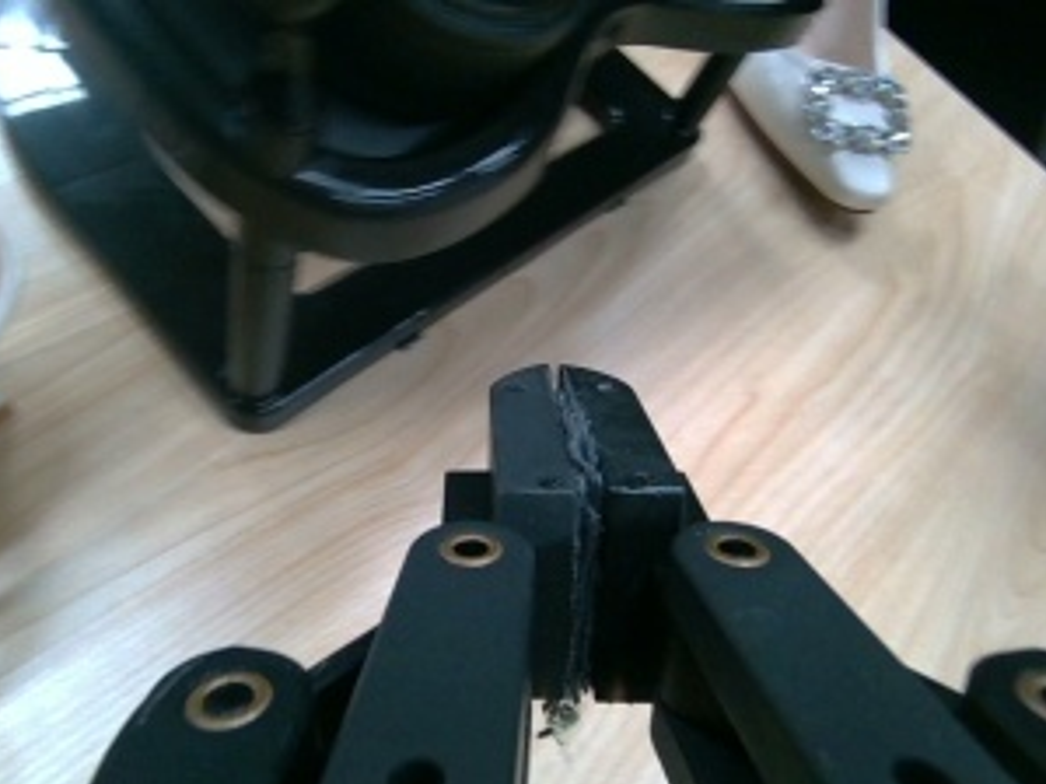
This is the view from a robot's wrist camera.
- How long is the shoe near (827,110) at its longest point?
- Roughly 81 millimetres at its longest.
- open gripper how much for the shoe near (827,110)?
- That'd be about 52 millimetres.
- Say the depth of the shoe near (827,110).
- It's about 359 millimetres away.
